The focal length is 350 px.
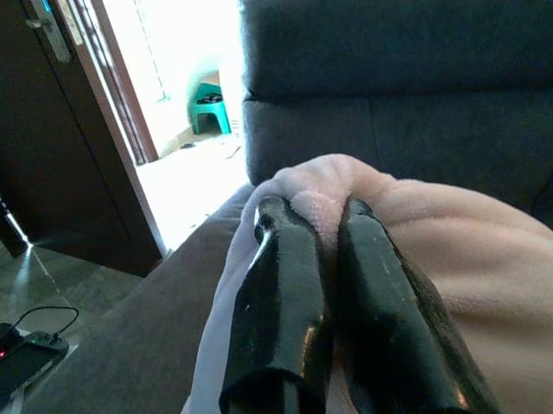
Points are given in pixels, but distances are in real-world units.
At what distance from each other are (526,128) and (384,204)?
21.59 inches

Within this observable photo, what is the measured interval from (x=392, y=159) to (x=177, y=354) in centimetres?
43.8

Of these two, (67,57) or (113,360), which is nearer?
(113,360)

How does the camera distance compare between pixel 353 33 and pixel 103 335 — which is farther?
pixel 353 33

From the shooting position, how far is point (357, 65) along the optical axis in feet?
1.88

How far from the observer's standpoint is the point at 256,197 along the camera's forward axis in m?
0.10

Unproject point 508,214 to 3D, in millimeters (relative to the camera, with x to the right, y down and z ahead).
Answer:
(72, 3, 106)

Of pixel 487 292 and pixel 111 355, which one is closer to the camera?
pixel 487 292

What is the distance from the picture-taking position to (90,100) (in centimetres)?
96.3

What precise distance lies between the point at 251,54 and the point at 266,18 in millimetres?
70

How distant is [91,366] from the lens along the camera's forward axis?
0.39m

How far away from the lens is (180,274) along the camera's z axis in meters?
0.51

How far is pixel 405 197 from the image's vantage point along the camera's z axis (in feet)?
0.35

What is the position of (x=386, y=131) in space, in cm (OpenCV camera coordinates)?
(18.5, -12.2, 58.1)

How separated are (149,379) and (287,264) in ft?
1.28

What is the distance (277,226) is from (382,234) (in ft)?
0.07

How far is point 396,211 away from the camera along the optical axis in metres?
0.10

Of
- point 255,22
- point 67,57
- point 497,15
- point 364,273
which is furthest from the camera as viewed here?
point 67,57

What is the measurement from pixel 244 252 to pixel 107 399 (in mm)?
355

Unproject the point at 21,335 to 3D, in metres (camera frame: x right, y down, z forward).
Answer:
(-0.603, 0.312, 0.800)

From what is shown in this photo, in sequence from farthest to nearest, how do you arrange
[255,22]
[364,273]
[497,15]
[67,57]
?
[67,57] > [255,22] > [497,15] > [364,273]

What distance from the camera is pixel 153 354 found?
0.40 m

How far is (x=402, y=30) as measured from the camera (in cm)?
52.9
